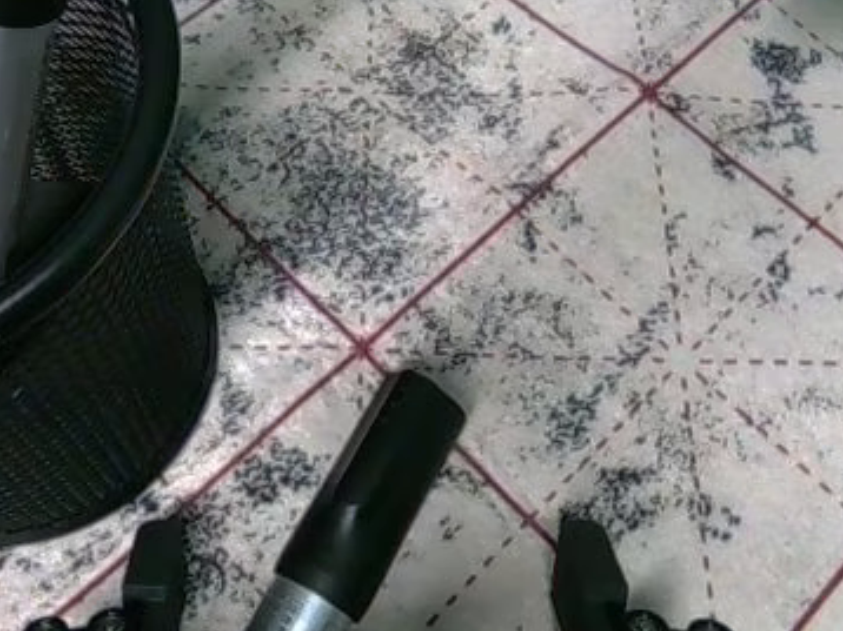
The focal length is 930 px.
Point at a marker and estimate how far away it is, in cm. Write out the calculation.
Location: (340, 552)
Edges: (278, 561), (366, 607)
Span in pixels = sqrt((366 - 278)^2 + (607 - 561)^2) = 99 px
Real span: about 1.8 cm
Distance from the camera = focal length * real span / span in pixels = 930 * 1.8 / 99 = 16.9 cm
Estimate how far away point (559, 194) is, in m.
0.222
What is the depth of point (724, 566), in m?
0.184
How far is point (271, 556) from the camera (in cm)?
18.4
